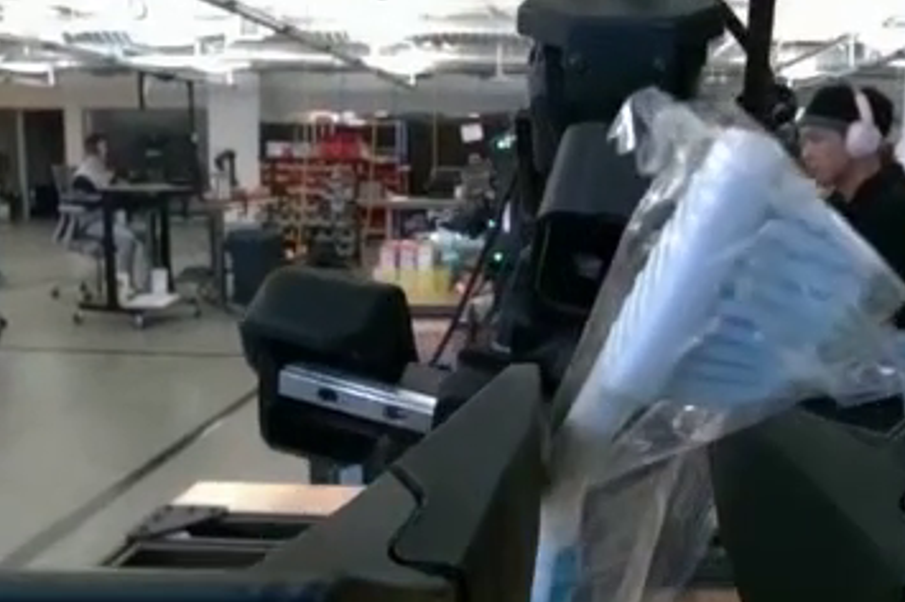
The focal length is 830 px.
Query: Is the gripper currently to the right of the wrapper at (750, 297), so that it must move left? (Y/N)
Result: N
